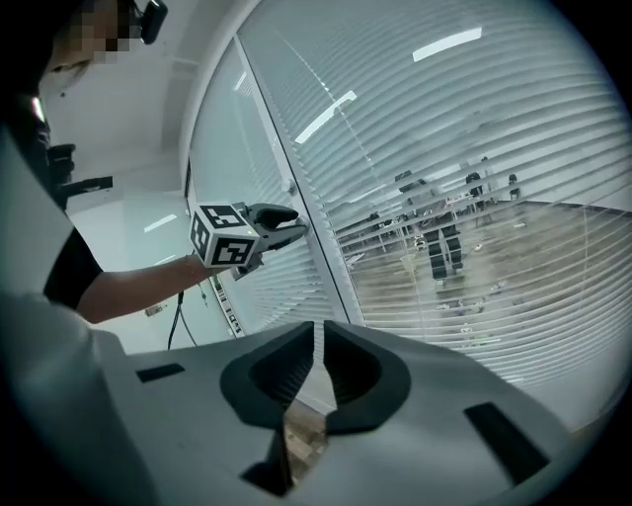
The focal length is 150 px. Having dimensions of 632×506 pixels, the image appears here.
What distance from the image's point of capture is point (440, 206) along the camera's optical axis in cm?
19.5

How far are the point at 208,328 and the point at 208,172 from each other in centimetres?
203.2

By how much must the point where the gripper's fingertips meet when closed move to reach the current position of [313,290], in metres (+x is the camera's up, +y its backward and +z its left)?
(-0.065, -0.332, 0.003)

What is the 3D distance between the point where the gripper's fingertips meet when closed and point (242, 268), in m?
0.221

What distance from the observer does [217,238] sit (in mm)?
166

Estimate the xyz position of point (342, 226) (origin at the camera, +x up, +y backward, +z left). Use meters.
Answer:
(0.053, -0.322, -0.056)

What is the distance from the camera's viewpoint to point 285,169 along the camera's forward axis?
34.0 cm

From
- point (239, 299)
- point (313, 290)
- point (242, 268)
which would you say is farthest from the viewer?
point (239, 299)

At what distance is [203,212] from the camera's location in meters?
0.171

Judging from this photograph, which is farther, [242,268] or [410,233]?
[242,268]

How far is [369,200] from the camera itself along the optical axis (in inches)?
10.61

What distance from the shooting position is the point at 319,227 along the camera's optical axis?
347 millimetres

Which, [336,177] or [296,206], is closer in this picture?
[336,177]

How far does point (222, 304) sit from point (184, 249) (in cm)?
92.9

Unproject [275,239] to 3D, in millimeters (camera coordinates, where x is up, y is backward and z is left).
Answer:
(20, -267, 77)

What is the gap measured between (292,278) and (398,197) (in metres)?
0.384

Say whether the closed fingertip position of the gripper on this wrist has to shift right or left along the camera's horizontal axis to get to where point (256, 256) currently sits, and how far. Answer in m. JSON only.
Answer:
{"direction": "left", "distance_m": 0.100}

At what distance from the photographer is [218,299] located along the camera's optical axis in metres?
1.809

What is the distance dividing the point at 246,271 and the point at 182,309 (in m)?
2.163

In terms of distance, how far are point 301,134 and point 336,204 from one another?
0.669ft

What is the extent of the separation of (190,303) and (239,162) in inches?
80.38

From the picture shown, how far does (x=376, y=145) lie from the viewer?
9.04 inches

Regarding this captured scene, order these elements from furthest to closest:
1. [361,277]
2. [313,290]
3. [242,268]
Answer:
[313,290], [361,277], [242,268]

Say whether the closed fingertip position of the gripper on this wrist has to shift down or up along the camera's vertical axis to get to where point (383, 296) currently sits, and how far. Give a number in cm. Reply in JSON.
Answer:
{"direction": "down", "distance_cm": 4.7}

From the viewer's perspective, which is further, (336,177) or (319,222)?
(319,222)

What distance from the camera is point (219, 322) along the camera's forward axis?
1.825m

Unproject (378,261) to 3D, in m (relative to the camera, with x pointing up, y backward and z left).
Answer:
(-0.022, -0.290, -0.126)
